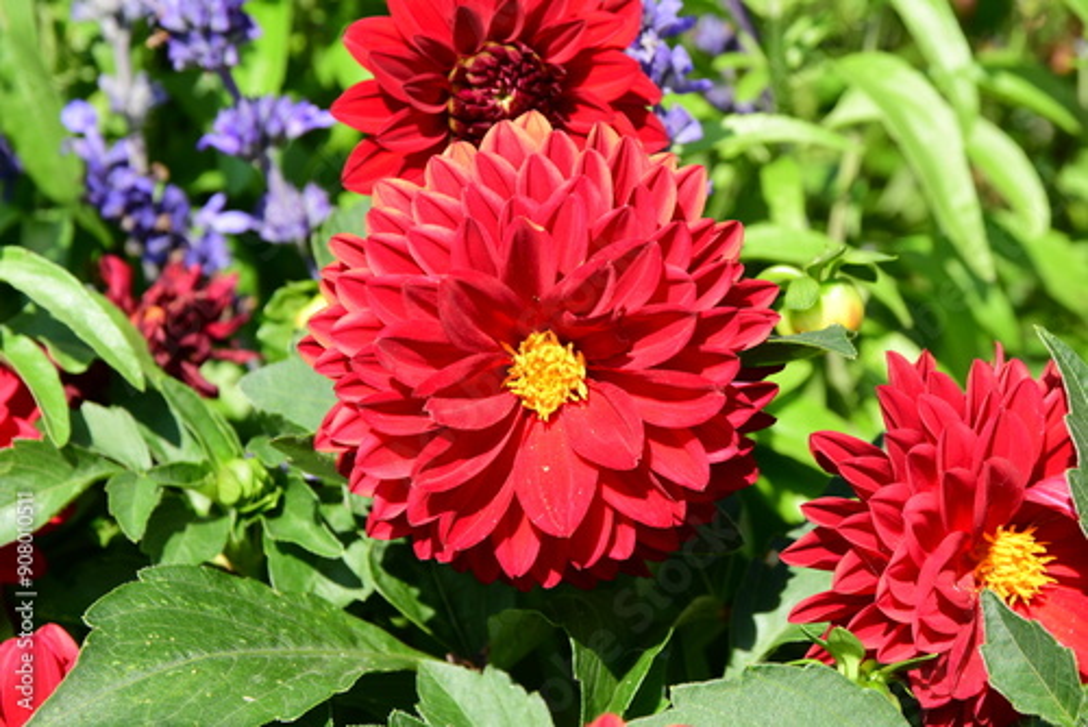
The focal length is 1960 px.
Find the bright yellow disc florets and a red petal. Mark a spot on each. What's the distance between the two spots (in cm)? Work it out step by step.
Bright yellow disc florets: at (545, 373), depth ~ 42.3 cm
Red petal: at (553, 477), depth ~ 41.8 cm
Gap in the image plane ~ 2.2 cm
Depth gap = 42.3 - 41.8 = 0.5 cm
Distance = sqrt(gap in the image plane**2 + depth gap**2) = sqrt(2.2**2 + 0.5**2) = 2.3 cm
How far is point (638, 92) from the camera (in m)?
0.458
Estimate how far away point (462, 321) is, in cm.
40.6
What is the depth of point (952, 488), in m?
0.412
